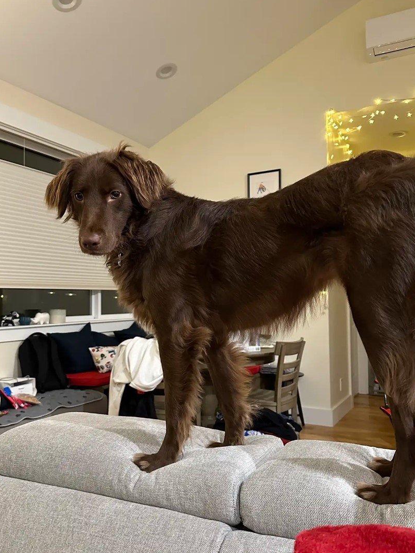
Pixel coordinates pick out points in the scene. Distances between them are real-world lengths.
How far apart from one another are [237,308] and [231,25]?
425cm

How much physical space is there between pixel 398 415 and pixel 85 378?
3.66 metres

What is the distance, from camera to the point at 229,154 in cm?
560

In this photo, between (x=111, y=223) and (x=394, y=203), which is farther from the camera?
(x=111, y=223)

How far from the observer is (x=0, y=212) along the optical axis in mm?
4041

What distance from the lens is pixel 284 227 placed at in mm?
1015

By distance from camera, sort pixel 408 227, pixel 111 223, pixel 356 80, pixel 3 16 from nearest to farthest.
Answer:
1. pixel 408 227
2. pixel 111 223
3. pixel 3 16
4. pixel 356 80

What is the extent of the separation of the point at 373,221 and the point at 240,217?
32cm

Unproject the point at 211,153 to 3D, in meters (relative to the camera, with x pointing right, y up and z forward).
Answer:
(0.04, 1.48, 5.71)

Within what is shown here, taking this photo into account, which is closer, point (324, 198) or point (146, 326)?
point (324, 198)

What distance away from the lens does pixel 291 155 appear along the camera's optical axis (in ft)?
17.2

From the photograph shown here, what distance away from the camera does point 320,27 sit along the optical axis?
205 inches

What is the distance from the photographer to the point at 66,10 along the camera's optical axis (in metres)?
3.65

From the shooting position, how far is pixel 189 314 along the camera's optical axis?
1163mm

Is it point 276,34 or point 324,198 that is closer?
point 324,198

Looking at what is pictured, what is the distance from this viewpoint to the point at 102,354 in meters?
4.44

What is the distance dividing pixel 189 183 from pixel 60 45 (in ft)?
7.49

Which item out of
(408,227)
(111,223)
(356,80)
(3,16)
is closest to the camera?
(408,227)

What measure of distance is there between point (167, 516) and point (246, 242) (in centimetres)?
60

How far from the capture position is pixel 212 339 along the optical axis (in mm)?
1258

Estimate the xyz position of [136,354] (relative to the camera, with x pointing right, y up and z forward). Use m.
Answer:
(-0.54, -0.59, 3.52)

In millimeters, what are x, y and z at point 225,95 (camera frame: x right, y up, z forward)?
(211, 2161, 5674)

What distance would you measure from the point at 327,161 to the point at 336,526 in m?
4.76
